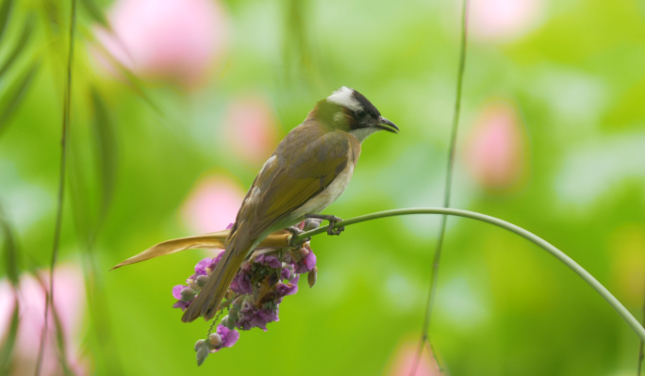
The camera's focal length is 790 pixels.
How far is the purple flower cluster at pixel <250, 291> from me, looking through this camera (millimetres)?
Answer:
Its depth is about 425 millimeters.
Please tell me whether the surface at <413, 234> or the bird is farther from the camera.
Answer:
The surface at <413, 234> is further away.
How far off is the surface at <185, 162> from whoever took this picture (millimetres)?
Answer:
625 millimeters, roughly.
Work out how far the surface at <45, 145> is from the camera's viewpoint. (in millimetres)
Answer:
708 millimeters.
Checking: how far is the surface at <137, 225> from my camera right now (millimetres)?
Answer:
666 millimeters from the camera.
